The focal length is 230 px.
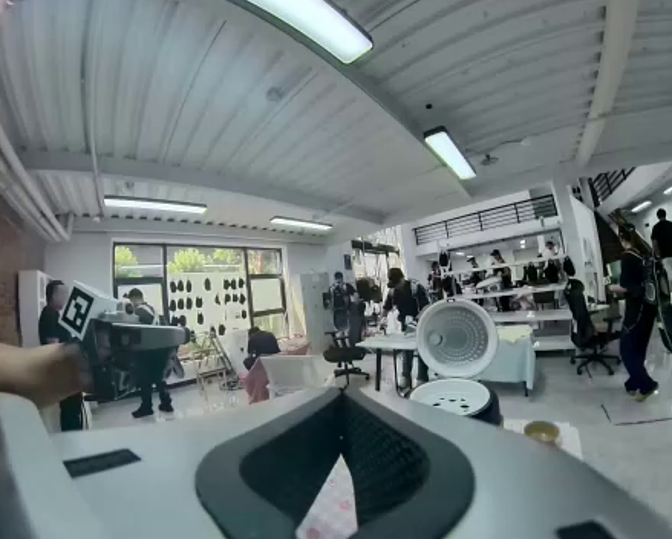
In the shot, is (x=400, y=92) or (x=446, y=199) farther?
(x=446, y=199)

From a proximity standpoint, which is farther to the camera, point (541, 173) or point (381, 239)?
point (381, 239)

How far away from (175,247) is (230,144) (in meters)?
2.553

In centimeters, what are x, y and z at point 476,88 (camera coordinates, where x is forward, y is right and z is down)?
(148.2, 118.1, -157.3)

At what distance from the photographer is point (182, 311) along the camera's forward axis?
11.996 feet

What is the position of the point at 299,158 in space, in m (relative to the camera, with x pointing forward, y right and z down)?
(2.499, -0.428, -1.272)

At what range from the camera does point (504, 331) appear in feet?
6.908

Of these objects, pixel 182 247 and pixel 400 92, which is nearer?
pixel 400 92

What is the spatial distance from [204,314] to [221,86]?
3669 millimetres

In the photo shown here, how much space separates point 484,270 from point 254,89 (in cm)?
376.8

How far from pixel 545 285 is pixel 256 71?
400.9cm

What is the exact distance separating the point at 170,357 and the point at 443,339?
74.3 centimetres

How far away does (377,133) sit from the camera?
2116 millimetres

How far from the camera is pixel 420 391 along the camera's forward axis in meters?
0.623

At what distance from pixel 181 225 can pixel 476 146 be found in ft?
15.318

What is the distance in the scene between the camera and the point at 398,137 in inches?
84.72

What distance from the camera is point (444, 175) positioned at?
9.512 feet

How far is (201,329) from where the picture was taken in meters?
3.815

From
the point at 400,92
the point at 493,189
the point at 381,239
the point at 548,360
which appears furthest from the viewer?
the point at 381,239

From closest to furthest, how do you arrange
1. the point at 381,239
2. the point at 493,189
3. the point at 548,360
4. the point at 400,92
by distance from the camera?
the point at 400,92 → the point at 548,360 → the point at 493,189 → the point at 381,239

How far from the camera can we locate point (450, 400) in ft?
1.874

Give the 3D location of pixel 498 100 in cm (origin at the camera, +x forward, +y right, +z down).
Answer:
(157.5, 147.7, -159.0)

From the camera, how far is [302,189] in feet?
10.661
